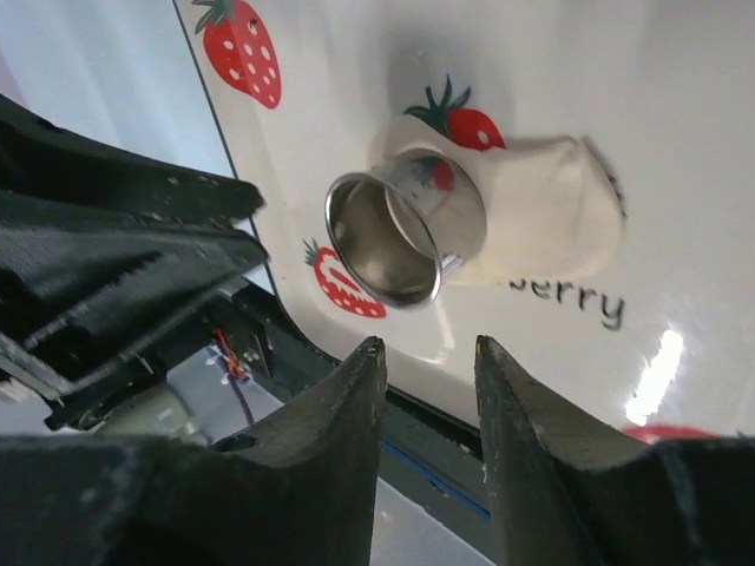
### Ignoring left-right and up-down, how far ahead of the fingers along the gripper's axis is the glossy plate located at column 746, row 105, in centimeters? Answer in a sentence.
The fingertips would come level with the glossy plate located at column 746, row 105 after a forward move of 4.1 cm.

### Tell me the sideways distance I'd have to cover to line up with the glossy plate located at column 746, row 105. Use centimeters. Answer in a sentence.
The arm's lateral step to align the jaws with the glossy plate located at column 746, row 105 is 8.4 cm right.

